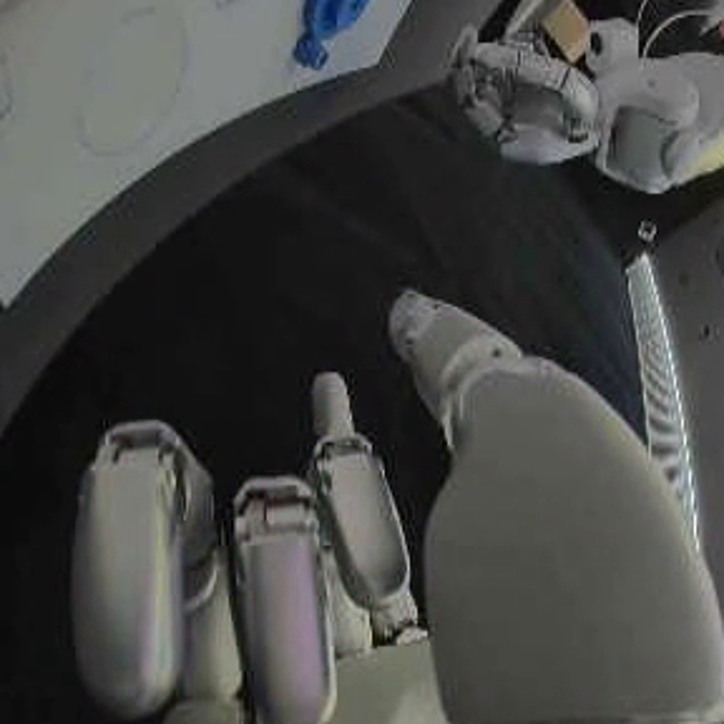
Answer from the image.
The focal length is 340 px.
- What is the range offset of the spot at pixel (x=702, y=488) behind the spot at pixel (x=177, y=202)?
A: 8 cm
B: 72 cm
C: 17 cm
D: 35 cm
- B: 72 cm
- Please give distance of the spot at pixel (x=705, y=335) from the spot at pixel (x=634, y=207).
A: 127 cm
B: 75 cm
- A: 127 cm
- Of the spot at pixel (x=705, y=335) and the spot at pixel (x=245, y=106), which has the smaller depth?
A: the spot at pixel (x=245, y=106)
B: the spot at pixel (x=705, y=335)
- A: the spot at pixel (x=245, y=106)
- Need depth of the spot at pixel (x=634, y=207) from the camera.
A: 391 cm
B: 1251 cm
C: 699 cm
D: 218 cm
- D: 218 cm
- What distance separates the spot at pixel (x=710, y=448) from the camera?
A: 143 cm
B: 102 cm
C: 72 cm
D: 201 cm
- B: 102 cm
- Less than 120 cm from the camera: is that where the spot at pixel (x=692, y=282) is?
A: Yes
B: No
- B: No
- what's the real distance the spot at pixel (x=702, y=488) to the spot at pixel (x=177, y=202)
A: 188 cm
B: 117 cm
- A: 188 cm
